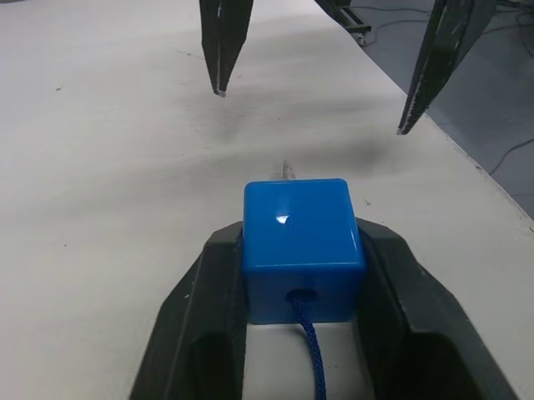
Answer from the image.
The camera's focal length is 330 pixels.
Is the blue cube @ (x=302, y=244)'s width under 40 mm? yep
